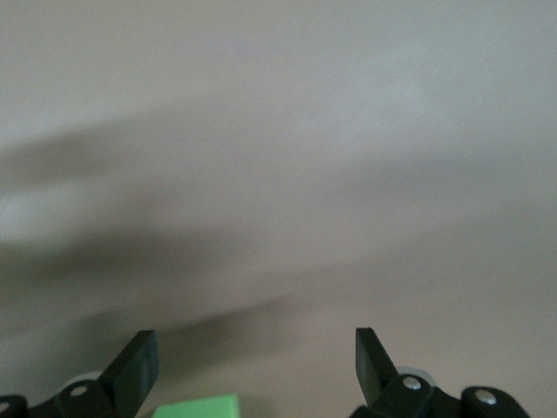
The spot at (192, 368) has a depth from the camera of 10.1 inches.
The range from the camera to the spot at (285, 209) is 9.7 inches.
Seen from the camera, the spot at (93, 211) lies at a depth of 9.3 inches.
